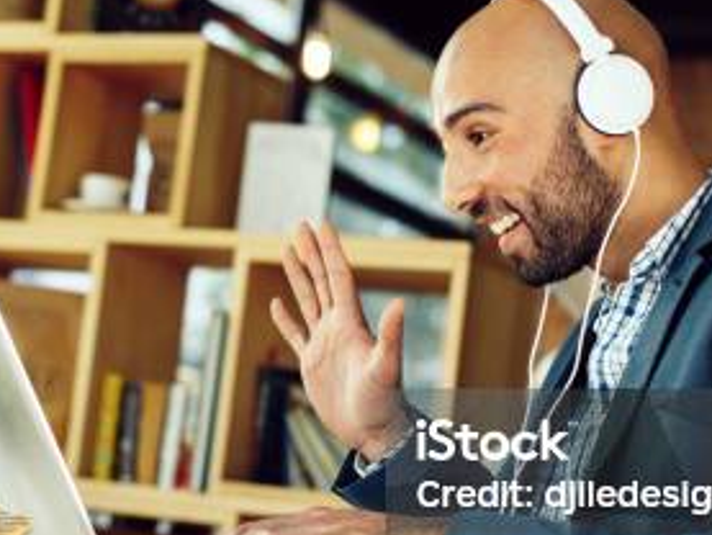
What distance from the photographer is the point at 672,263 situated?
1.56 metres

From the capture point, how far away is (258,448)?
375cm

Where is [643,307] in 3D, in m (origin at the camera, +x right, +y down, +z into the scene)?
(0.24, 0.03, 1.63)

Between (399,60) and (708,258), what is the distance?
675 centimetres

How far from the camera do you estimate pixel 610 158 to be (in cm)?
161

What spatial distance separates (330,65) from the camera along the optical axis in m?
7.39

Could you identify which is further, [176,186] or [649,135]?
[176,186]

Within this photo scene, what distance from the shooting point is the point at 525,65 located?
162 centimetres

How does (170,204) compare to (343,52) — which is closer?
(170,204)

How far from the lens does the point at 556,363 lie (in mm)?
1764

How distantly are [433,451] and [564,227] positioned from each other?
23cm

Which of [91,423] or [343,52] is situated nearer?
[91,423]

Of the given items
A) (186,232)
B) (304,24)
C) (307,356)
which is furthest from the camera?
(304,24)

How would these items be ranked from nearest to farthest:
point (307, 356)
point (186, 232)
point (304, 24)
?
point (307, 356) → point (186, 232) → point (304, 24)

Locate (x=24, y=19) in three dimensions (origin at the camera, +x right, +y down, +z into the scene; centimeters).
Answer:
(-74, -56, 428)

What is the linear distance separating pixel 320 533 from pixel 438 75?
48cm

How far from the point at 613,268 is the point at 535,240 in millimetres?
77

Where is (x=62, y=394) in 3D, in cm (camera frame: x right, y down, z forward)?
(-61, 26, 395)

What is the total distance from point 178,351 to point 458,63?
2597mm

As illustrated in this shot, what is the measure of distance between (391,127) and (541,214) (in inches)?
258

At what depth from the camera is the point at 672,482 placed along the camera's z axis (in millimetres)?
1426

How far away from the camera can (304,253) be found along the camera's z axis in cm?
158

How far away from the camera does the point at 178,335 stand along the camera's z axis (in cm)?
416
